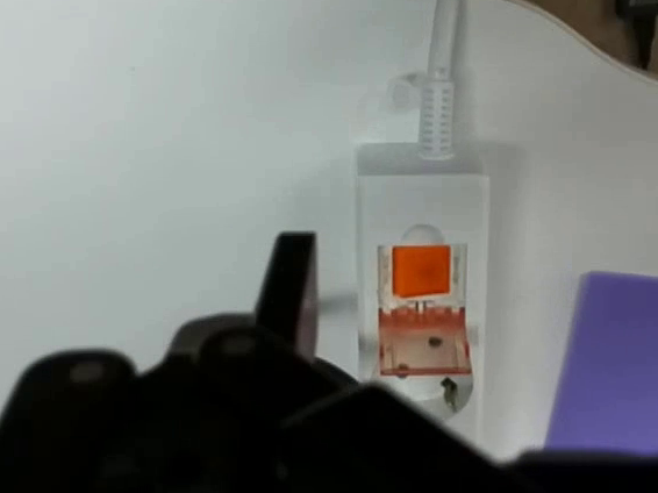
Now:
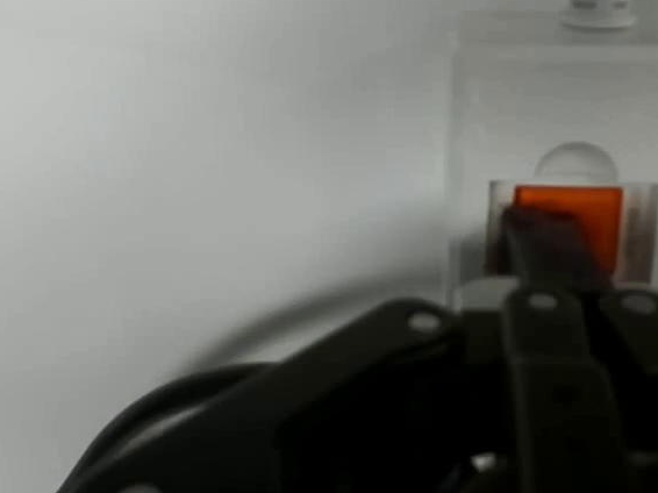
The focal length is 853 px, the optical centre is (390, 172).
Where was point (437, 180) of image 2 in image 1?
[353, 239]
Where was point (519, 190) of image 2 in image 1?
[394, 249]
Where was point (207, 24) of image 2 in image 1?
[214, 155]
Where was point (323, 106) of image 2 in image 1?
[284, 199]
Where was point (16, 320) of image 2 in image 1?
[95, 335]
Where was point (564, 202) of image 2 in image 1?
[419, 254]
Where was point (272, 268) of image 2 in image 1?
[255, 295]
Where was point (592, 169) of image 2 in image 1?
[432, 236]
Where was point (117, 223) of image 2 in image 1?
[160, 272]
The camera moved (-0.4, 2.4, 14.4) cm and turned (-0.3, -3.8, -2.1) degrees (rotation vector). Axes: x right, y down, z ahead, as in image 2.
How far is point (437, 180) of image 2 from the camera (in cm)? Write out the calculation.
In image 1: (353, 239)
Lens distortion: small
Corrected for the turn = (353, 239) rotated by (0.3, 3.8, 2.1) degrees = (407, 234)
Disparity in y = 234 - 180 = 54 px
Pixels from centre = 234 - 172 = 62 px
Depth = (focal length * move down - pixels from centre * move ahead) / disparity = (853 * 2.4 - 62 * 14.4) / 54 = (2047.2 - 892.8) / 54 = 1154.4 / 54 = 21.4 cm
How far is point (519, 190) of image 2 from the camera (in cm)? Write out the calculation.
In image 1: (394, 249)
Lens distortion: small
Corrected for the turn = (394, 249) rotated by (0.3, 3.8, 2.1) degrees = (448, 246)
Disparity in x = 448 - 519 = -71 px
Pixels from centre = 448 - 390 = 58 px
Depth = (focal length * move right - pixels from centre * move ahead) / disparity = (853 * (-0.4) - 58 * 14.4) / (-71) = (-341.2 - 835.2) / (-71) = -1176.4 / (-71) = 16.6 cm
